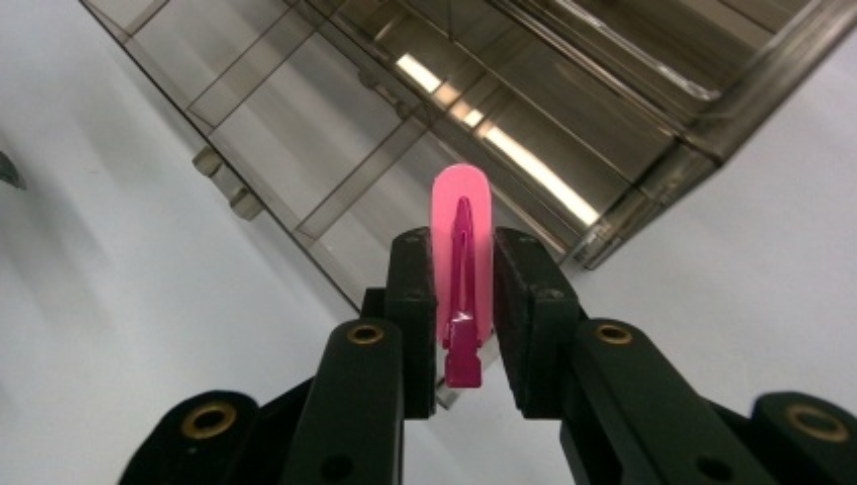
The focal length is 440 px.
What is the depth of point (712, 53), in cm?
20.4
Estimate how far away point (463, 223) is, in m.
0.093
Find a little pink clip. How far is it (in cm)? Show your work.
Pixel: (461, 229)
Endpoints: (461, 164), (461, 386)
Size in the image = 386 − 164 = 222 px
Actual size ≈ 4.7 cm
Distance = focal length × actual size / size in the image = 440 × 4.7 / 222 = 9.3 cm
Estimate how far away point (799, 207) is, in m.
0.183
